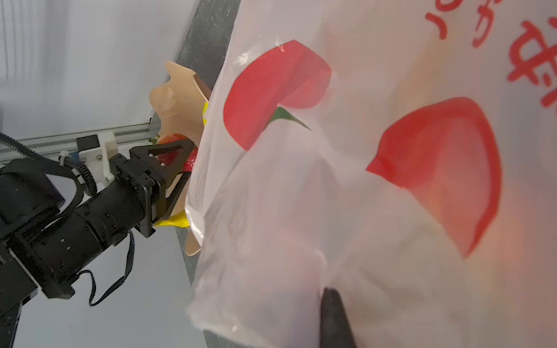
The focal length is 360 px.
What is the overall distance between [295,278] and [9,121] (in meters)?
0.785

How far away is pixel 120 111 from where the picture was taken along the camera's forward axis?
0.812 metres

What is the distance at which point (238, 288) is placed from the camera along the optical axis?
112 millimetres

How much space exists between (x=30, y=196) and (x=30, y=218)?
0.069 feet

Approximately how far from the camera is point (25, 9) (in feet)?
1.660

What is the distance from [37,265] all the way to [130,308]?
0.427 metres

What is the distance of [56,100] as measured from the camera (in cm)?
70.2

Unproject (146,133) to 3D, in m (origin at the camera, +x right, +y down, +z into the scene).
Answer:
(-0.310, -0.097, 0.896)

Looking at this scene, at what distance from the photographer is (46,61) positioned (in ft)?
1.980

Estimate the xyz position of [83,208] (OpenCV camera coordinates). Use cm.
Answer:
(-21.0, 3.0, 43.3)

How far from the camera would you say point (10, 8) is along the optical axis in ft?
1.629

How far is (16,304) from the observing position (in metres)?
0.377

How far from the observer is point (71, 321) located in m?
0.748

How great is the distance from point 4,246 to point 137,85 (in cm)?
42.7

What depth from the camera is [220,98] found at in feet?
0.544

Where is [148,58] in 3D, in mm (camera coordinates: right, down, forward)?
(-240, -206, 681)

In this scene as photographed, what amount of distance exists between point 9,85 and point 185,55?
11.19 inches
